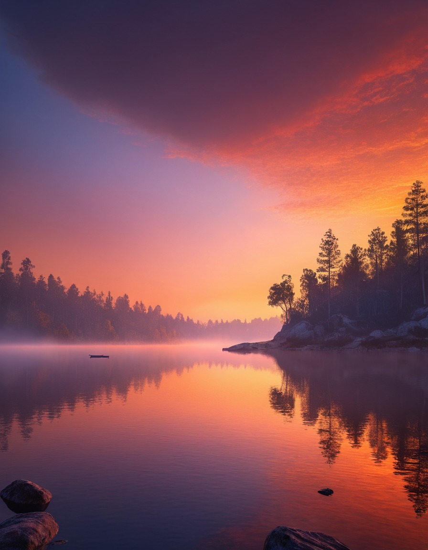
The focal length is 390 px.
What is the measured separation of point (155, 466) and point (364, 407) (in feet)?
71.8

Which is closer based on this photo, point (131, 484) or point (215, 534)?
point (215, 534)

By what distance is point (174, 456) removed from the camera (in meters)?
21.7

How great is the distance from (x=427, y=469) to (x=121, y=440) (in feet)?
57.9

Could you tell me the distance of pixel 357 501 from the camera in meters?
15.7

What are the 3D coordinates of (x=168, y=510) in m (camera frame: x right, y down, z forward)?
(-1.74, 9.08, 14.86)

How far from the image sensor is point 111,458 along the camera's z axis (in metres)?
21.3

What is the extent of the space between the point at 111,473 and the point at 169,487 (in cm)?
343

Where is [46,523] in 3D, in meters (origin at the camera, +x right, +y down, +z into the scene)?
(-5.55, 8.23, 12.79)

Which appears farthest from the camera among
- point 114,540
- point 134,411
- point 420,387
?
point 420,387

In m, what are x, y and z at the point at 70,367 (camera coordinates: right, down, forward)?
(-28.49, 18.50, 76.81)

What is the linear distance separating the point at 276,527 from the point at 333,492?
259 inches

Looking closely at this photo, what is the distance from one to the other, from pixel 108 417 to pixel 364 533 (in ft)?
76.9

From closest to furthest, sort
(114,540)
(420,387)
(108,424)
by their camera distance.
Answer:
(114,540) → (108,424) → (420,387)

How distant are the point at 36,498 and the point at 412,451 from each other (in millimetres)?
19288

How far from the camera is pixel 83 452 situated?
22375mm

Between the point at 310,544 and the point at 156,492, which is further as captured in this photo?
the point at 156,492

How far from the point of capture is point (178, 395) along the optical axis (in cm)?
4431

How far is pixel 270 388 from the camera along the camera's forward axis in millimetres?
48062

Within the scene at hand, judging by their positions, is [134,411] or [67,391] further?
[67,391]

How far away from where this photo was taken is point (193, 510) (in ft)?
48.9

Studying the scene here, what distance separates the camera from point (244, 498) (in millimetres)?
16094

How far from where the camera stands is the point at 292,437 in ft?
84.2
